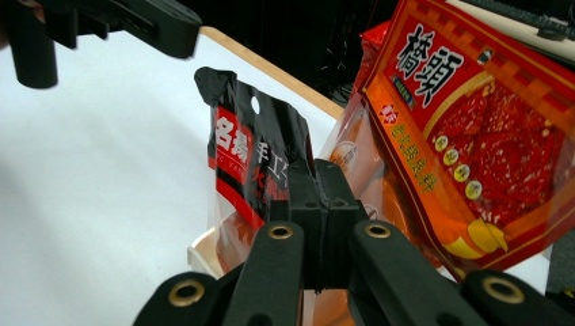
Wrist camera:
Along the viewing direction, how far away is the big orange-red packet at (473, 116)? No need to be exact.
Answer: 0.15m.
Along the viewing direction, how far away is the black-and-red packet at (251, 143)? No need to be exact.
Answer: 0.13m.
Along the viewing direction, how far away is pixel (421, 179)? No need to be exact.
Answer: 0.17m.
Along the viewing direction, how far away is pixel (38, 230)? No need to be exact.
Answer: 0.27m.
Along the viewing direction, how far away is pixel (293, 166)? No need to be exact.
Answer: 0.11m.
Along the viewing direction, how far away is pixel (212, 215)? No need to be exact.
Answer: 0.32m.
